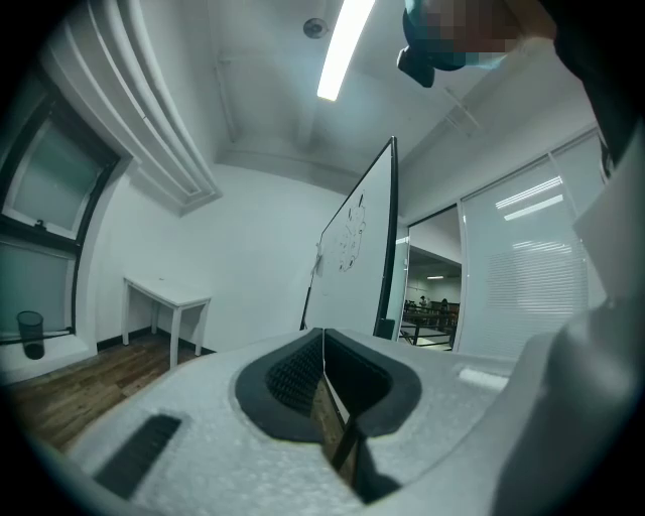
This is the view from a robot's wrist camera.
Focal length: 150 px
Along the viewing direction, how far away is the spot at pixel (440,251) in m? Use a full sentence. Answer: The camera is separated from the spot at pixel (440,251) by 2.23 meters.
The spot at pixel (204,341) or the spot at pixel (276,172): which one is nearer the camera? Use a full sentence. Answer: Of the spot at pixel (204,341) and the spot at pixel (276,172), the one in front from the camera's view is the spot at pixel (204,341).
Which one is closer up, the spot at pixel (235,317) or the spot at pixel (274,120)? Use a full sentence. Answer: Of the spot at pixel (274,120) and the spot at pixel (235,317), the one nearer the lens is the spot at pixel (235,317).
